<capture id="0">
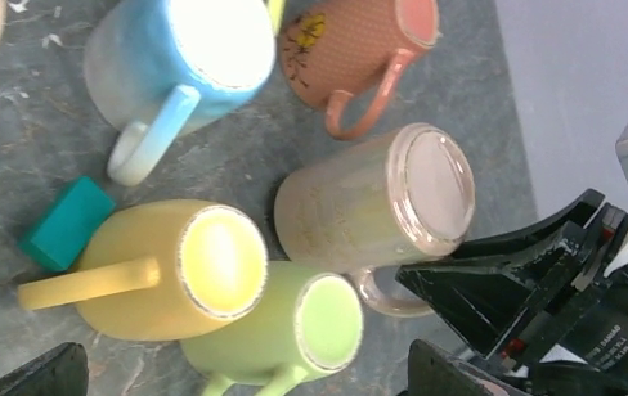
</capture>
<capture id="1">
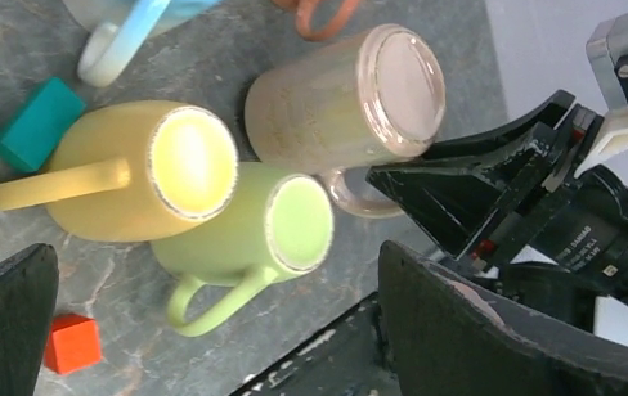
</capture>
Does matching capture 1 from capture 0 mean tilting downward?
yes
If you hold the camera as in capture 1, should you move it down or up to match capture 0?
up
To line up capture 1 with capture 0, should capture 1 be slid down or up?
down
